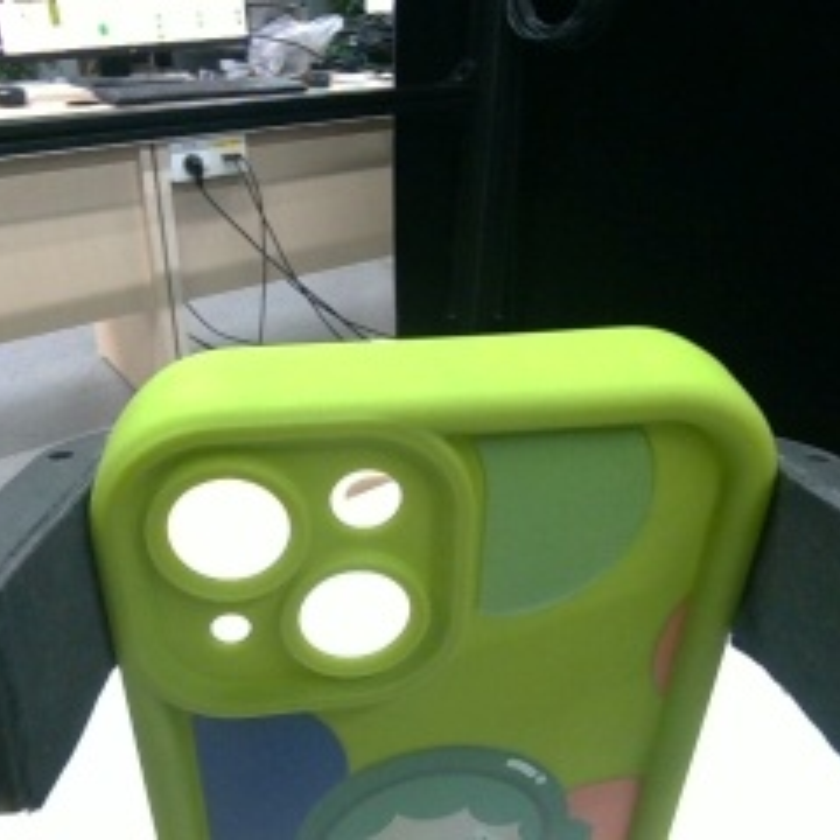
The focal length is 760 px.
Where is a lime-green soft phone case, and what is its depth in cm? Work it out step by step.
Position in the image: (428, 526)
Edges: (103, 584), (740, 584)
Size in pixels = 740 - 103 = 637 px
Actual size ~ 7.5 cm
Distance from the camera = focal length * actual size / size in pixels = 760 * 7.5 / 637 = 8.9 cm
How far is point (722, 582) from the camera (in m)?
0.091
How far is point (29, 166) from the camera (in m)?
1.415
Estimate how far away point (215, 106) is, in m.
1.084
